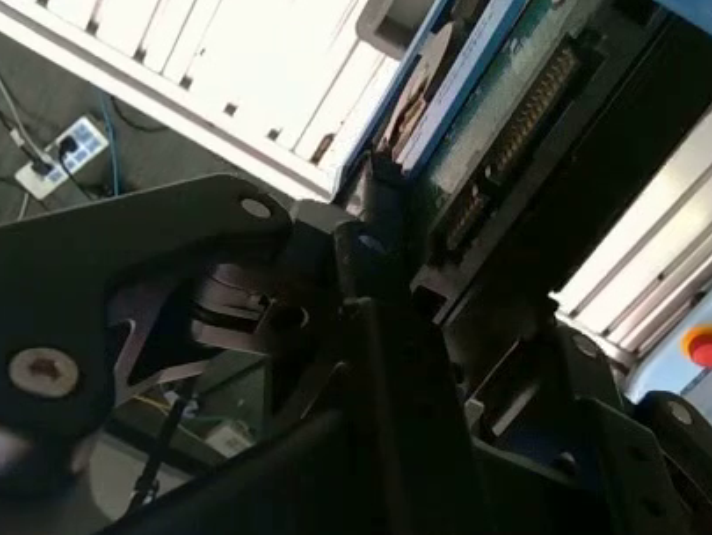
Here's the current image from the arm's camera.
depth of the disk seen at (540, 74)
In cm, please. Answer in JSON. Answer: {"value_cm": 11.3}
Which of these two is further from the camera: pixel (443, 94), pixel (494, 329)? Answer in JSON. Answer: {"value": "pixel (443, 94)"}
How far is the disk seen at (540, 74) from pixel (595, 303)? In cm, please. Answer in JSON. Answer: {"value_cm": 56.7}
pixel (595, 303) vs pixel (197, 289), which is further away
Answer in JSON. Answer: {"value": "pixel (595, 303)"}
